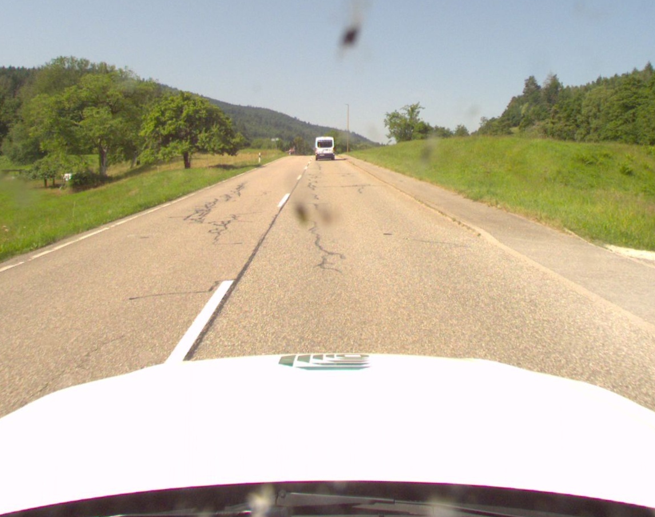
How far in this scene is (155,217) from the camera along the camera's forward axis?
13781mm

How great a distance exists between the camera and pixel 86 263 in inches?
331

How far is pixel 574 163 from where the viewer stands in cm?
2879

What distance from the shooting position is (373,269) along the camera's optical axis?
7.12 metres

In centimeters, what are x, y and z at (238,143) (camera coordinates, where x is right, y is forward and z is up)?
(-678, 4082, 855)

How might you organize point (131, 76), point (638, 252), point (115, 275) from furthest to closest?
point (131, 76) → point (638, 252) → point (115, 275)

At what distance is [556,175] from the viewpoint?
24389mm

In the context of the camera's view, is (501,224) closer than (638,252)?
No

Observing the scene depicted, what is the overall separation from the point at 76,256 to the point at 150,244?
1230 mm

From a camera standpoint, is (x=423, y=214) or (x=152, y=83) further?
(x=152, y=83)

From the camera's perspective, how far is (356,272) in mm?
7028

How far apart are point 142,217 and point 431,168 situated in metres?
16.0

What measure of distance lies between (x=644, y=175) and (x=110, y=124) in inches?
1722

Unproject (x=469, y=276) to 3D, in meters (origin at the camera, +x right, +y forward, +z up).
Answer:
(1.66, 6.77, -0.18)

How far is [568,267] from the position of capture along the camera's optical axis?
23.9 feet

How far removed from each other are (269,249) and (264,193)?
10873mm

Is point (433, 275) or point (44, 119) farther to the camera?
point (44, 119)

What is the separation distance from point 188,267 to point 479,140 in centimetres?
2798

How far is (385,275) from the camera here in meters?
6.88

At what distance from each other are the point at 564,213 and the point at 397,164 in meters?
22.3

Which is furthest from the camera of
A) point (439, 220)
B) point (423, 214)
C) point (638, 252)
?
point (423, 214)

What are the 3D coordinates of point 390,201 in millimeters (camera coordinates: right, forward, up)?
(1742, 15623, 1601)

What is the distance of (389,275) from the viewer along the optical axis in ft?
22.5
